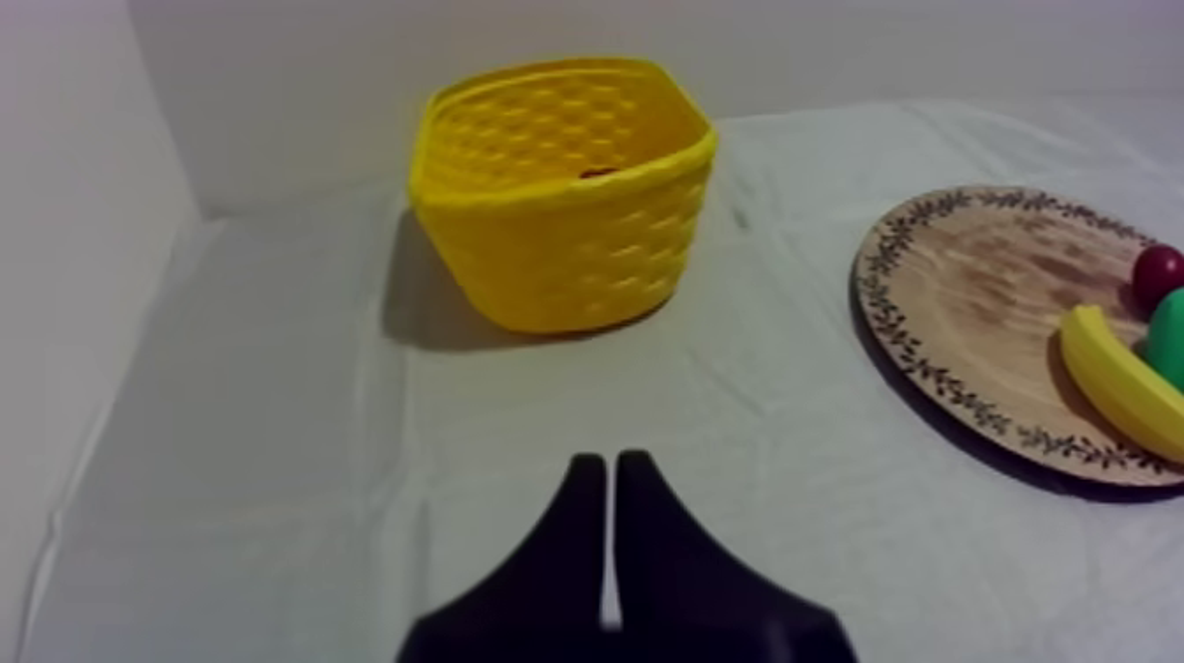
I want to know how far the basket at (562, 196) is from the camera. Around 36.9 centimeters.
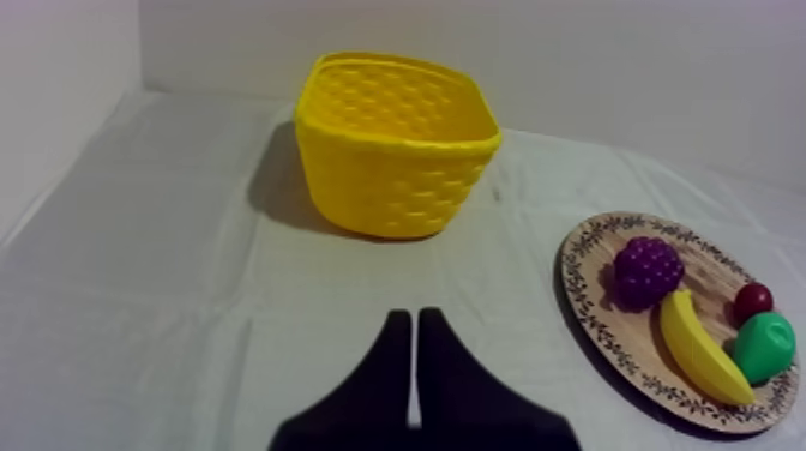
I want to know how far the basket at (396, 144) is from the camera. Around 37.5 centimeters.
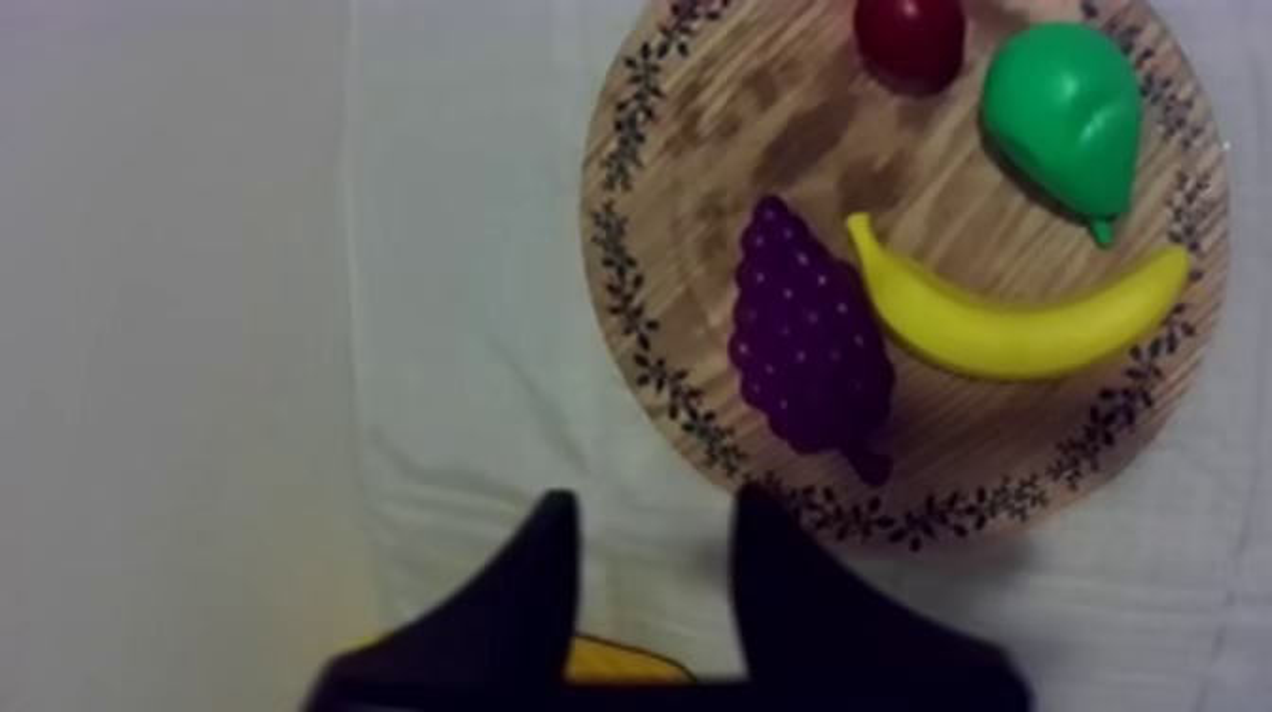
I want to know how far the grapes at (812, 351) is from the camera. Around 30.5 centimeters.
